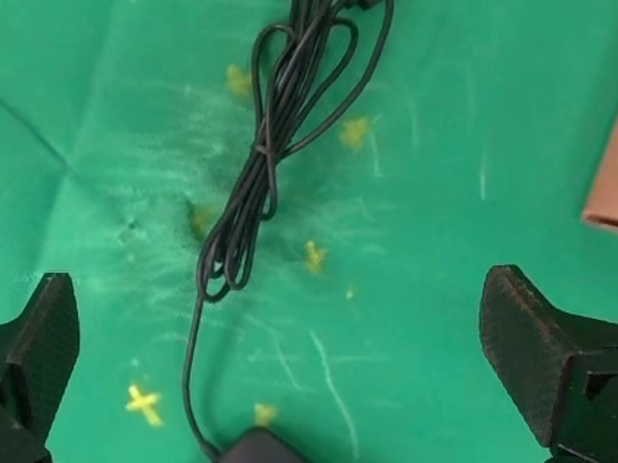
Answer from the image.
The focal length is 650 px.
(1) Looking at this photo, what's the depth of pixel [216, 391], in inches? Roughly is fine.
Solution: 11 in
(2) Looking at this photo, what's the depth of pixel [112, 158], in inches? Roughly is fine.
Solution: 10 in
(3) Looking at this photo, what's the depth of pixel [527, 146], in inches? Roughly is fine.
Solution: 13 in
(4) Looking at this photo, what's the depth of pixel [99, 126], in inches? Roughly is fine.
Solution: 10 in
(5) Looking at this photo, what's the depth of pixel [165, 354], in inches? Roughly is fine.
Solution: 11 in
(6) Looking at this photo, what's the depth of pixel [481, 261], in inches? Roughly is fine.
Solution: 13 in
